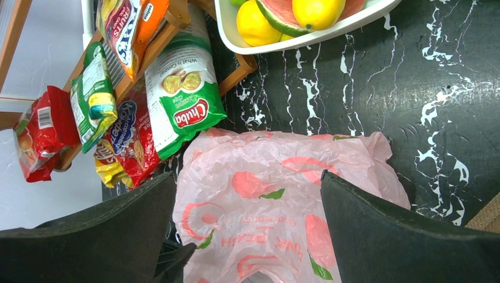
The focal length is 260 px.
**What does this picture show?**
A gripper is over a pink printed plastic bag on a dark marbled surface, with snack packets on a wooden rack and a white container of fruit nearby.

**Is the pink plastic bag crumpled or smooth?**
The pink plastic bag is crumpled.

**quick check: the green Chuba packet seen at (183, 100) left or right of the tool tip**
left

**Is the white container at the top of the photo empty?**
No, it has fruit in it.

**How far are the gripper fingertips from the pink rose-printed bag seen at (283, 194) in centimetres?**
20.2

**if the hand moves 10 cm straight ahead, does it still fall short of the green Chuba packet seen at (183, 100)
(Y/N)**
Y

